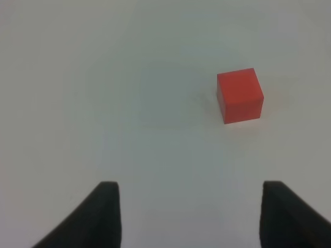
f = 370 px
how far forward along the approach axis is the red cube at (240, 95) relative to the finger tips
A rough figure will do.

about 0.23 m

Should the end effector go left or right so it's aligned with the red cube at (240, 95)?

right

